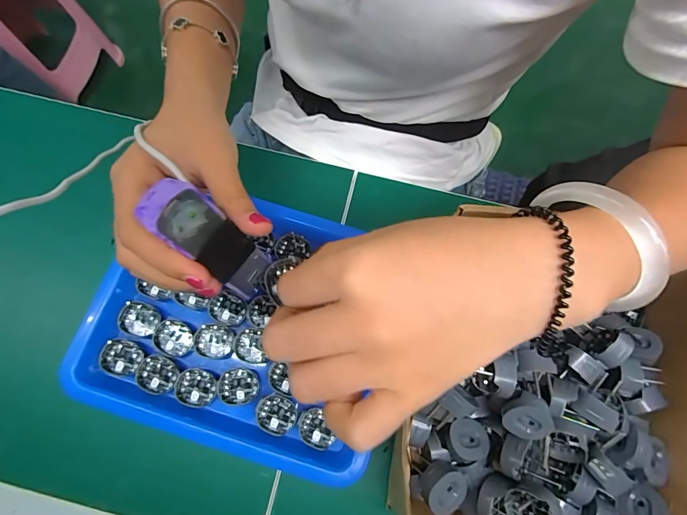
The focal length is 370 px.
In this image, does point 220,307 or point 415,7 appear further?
point 220,307

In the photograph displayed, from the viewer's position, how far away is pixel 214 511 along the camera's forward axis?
0.822ft

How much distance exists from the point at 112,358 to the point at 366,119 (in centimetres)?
28.0

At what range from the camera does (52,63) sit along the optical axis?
1.162 meters

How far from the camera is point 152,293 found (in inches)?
10.88

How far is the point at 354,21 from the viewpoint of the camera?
0.666 ft

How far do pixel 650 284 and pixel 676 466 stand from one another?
6.27 inches

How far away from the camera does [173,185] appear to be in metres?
0.163

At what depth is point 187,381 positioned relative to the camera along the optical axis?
10.28 inches

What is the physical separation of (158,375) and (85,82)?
1.147 metres

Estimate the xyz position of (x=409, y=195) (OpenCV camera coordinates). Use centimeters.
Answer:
(5.5, -5.2, 31.2)

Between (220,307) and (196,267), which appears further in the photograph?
(220,307)

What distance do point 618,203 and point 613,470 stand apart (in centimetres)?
15.7

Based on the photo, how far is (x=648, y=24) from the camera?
0.153 m

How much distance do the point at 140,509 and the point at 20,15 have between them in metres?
1.439

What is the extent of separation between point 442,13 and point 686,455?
297 mm

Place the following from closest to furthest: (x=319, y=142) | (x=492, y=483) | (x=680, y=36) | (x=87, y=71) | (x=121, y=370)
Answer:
(x=680, y=36), (x=492, y=483), (x=121, y=370), (x=319, y=142), (x=87, y=71)

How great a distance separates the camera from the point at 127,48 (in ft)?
3.969

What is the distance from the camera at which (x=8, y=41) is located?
0.798 meters

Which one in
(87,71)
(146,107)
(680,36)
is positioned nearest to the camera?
(680,36)

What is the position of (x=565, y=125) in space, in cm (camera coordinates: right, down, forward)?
(75.6, -44.9, 128.3)

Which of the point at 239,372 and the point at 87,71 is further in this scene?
the point at 87,71

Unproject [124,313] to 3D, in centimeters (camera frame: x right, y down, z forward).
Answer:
(-16.2, 4.2, 26.9)
